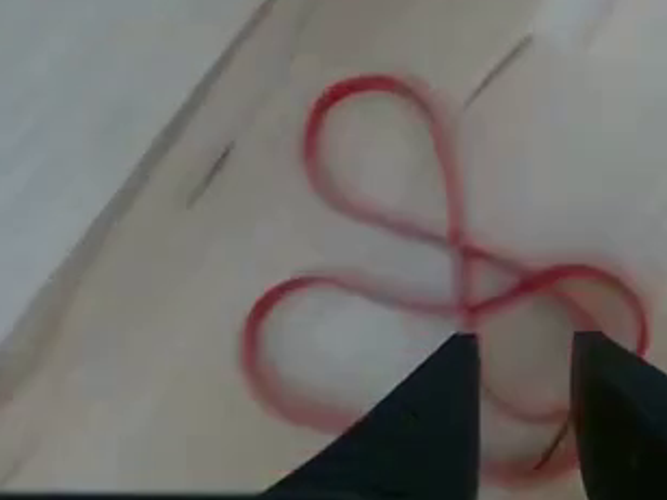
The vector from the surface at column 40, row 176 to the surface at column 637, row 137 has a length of 11.0cm.
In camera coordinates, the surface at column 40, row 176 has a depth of 14.3cm.
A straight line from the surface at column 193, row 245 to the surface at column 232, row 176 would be 1.4cm long.
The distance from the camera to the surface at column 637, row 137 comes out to 11.5cm.
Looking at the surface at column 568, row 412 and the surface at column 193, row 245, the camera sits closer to the surface at column 568, row 412.
